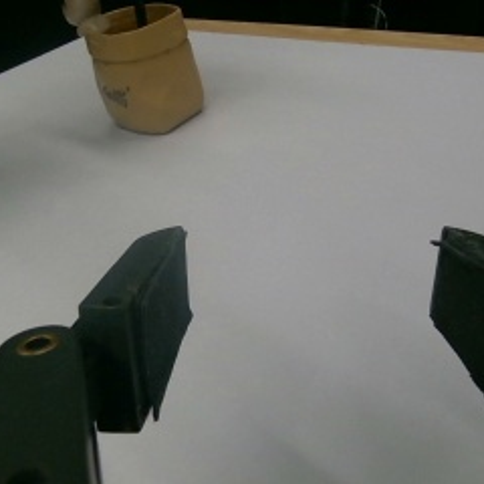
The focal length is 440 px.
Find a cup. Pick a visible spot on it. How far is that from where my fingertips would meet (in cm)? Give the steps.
Where the fingertips would meet: at (308, 267), depth ≈ 11.2 cm
Cup: at (146, 67), depth ≈ 30.7 cm
Ahead = object depth − fingertip depth = 30.7 − 11.2 = 19.5 cm
Right of the fingertips ≈ -9.8 cm
Down from the fingertips ≈ -12.9 cm
Straight-line distance = √(ahead² + right² + down²) = √(19.5² + (-9.8)² + (-12.9)²) = 25.4 cm
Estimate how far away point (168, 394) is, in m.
0.17
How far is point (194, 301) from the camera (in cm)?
20.7
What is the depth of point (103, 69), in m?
0.32
